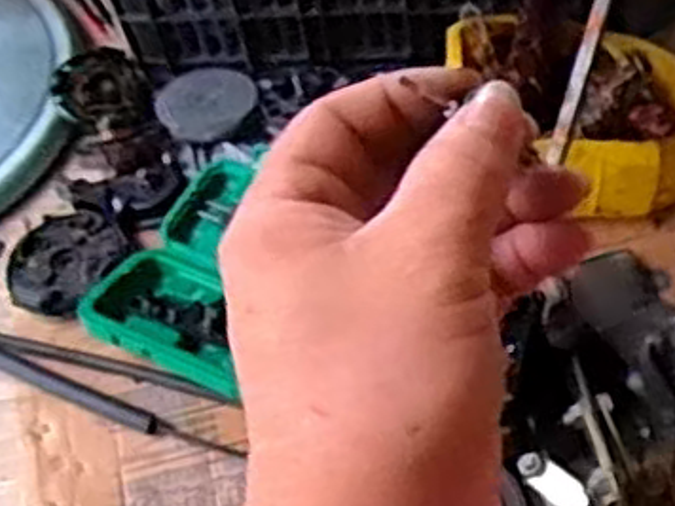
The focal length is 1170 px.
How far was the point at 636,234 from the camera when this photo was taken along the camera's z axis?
3.225ft

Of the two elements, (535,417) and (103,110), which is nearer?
(535,417)

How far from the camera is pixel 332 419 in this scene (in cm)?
25.0

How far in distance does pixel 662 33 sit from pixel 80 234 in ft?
2.015

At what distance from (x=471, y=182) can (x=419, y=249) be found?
0.071 feet

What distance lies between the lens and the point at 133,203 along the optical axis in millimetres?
1086

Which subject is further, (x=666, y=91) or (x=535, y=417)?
(x=666, y=91)

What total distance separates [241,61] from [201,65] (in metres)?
0.046

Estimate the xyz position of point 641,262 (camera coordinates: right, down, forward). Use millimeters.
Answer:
(256, 8, 969)

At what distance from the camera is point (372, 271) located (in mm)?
260

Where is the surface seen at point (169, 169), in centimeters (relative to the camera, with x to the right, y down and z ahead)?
(-15.5, -7.7, 111.3)

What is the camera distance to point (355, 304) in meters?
0.257

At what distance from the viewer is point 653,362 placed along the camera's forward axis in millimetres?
849

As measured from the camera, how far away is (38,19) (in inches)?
51.36

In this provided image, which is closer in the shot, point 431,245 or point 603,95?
point 431,245

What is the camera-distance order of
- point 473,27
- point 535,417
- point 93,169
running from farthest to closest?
point 93,169 → point 473,27 → point 535,417

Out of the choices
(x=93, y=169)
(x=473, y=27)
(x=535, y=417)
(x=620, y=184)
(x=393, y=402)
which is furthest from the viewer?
(x=93, y=169)

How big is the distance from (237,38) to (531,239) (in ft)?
2.955

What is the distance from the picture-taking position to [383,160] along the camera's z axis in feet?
1.015

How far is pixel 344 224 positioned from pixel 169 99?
0.930 metres

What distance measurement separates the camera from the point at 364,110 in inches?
12.07

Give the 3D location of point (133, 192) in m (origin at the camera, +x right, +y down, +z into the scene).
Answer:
(-0.185, -0.055, 1.095)

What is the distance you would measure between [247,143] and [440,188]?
0.875 meters
